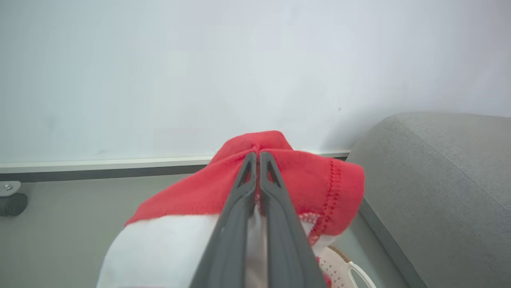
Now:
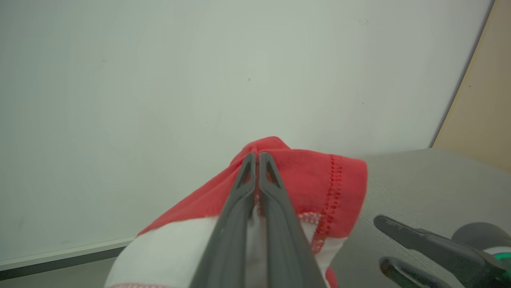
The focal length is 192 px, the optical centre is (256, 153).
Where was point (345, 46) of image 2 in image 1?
out of view
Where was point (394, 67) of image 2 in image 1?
out of view
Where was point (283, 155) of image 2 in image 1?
moved
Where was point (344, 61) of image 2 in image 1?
out of view
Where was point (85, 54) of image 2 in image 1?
out of view
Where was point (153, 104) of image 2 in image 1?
out of view
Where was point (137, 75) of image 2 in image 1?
out of view
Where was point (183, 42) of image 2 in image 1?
out of view
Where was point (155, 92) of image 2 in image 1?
out of view
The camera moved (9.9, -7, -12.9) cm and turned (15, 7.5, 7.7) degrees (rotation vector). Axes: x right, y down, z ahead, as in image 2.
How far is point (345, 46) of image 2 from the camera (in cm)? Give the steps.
Same point in image 1: out of view, so can't triangulate
Estimated depth ≈ 67.4 cm
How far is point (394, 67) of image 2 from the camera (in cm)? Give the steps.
Same point in image 1: out of view, so can't triangulate
Estimated depth ≈ 81.7 cm
